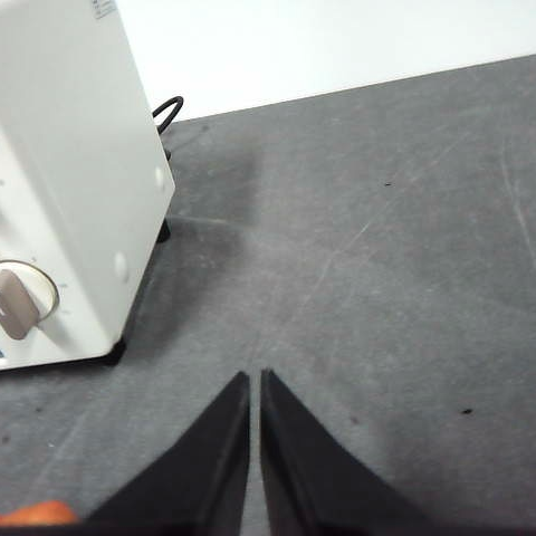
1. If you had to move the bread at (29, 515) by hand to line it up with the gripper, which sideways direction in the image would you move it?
right
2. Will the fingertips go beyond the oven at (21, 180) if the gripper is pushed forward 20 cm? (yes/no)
yes
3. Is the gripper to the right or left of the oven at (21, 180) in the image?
right
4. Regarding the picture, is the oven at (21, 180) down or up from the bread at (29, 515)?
up
